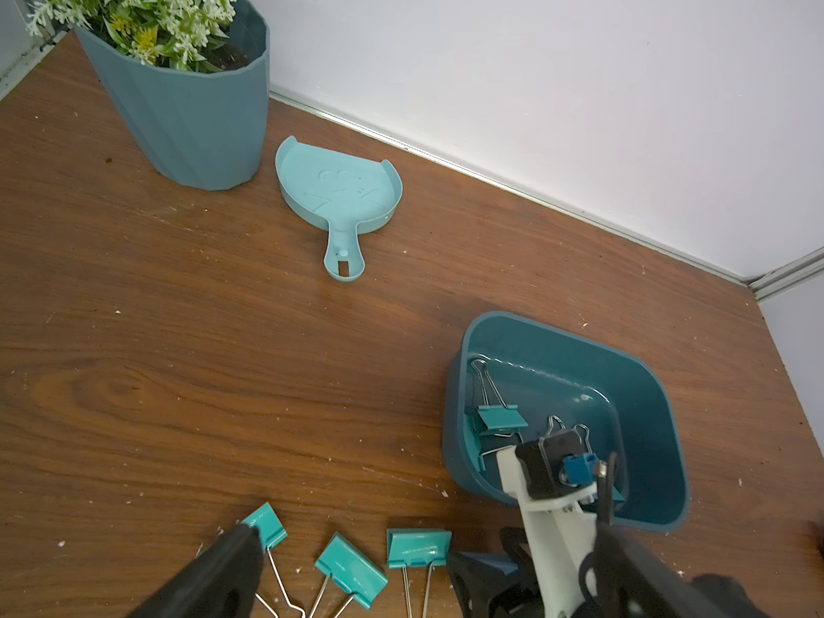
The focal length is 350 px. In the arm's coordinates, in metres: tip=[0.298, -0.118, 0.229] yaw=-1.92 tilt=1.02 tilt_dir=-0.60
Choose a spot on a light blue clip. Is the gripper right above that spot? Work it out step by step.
Light blue clip: at (272, 529)
Spot straight below the gripper: (318, 531)
Gap right in the picture: about -0.035 m
Gap up in the picture: about 0.001 m
Picture right, in the arm's axes = (cos(yaw), sin(yaw)) = (cos(-1.92), sin(-1.92)) = (-0.342, -0.940)
Picture up, in the arm's axes = (-sin(yaw), cos(yaw)) = (0.940, -0.342)
Move = gap right * picture right + gap up * picture up = -0.035 * (-0.342, -0.940) + 0.001 * (0.940, -0.342) = (0.013, 0.033) m
Goal = tip + move = (0.298, -0.118) + (0.013, 0.033) = (0.311, -0.085) m
Length of the move = sqrt(0.013^2 + 0.033^2) = 0.035 m
Lined up (within 0.02 m)? 0.035 >= 0.02, so no
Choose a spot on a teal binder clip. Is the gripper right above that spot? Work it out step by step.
Teal binder clip: at (416, 548)
Spot straight below the gripper: (318, 531)
Gap right in the picture: about 0.077 m
Gap up in the picture: about -0.011 m
Picture right, in the arm's axes = (cos(yaw), sin(yaw)) = (cos(-1.92), sin(-1.92)) = (-0.342, -0.940)
Picture up, in the arm's axes = (-sin(yaw), cos(yaw)) = (0.940, -0.342)
Move = gap right * picture right + gap up * picture up = 0.077 * (-0.342, -0.940) + (-0.011) * (0.940, -0.342) = (-0.037, -0.069) m
Goal = tip + move = (0.298, -0.118) + (-0.037, -0.069) = (0.261, -0.187) m
Length of the move = sqrt((-0.037)^2 + (-0.069)^2) = 0.078 m
Lined up (within 0.02 m)? 0.078 >= 0.02, so no
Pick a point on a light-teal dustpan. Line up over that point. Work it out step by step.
Light-teal dustpan: at (340, 189)
Spot straight below the gripper: (318, 531)
Gap right in the picture: about -0.022 m, after correcting for the viewing angle (in raw pixels, the point is right of the landing spot)
Gap up in the picture: about 0.332 m
Picture right, in the arm's axes = (cos(yaw), sin(yaw)) = (cos(-1.92), sin(-1.92)) = (-0.342, -0.940)
Picture up, in the arm's axes = (-sin(yaw), cos(yaw)) = (0.940, -0.342)
Move = gap right * picture right + gap up * picture up = -0.022 * (-0.342, -0.940) + 0.332 * (0.940, -0.342) = (0.320, -0.093) m
Goal = tip + move = (0.298, -0.118) + (0.320, -0.093) = (0.618, -0.211) m
Length of the move = sqrt(0.320^2 + (-0.093)^2) = 0.333 m
Lined up before the move (within 0.02 m)? 0.333 >= 0.02, so no
